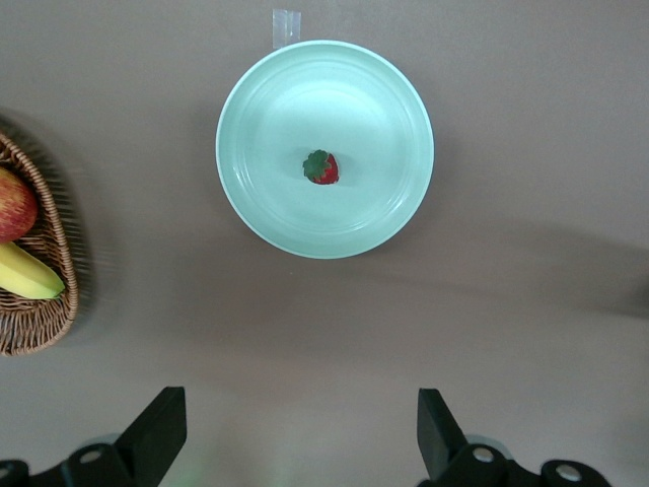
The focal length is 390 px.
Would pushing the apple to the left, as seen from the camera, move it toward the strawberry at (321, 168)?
no
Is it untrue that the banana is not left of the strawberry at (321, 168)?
yes
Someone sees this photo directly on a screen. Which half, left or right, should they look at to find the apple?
left
